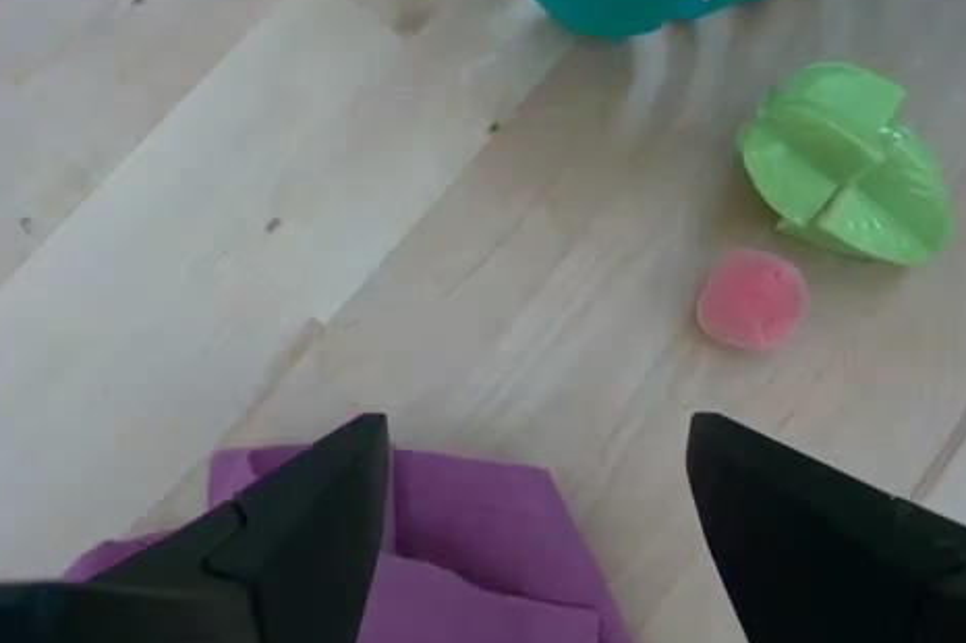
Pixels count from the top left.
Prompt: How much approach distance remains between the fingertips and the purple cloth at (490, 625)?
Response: 1.8 inches

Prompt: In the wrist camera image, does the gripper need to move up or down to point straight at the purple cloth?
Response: down

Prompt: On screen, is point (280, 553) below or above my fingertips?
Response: below

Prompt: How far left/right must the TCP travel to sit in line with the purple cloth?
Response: left: 0.3 inches

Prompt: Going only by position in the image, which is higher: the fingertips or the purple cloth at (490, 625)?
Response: the fingertips

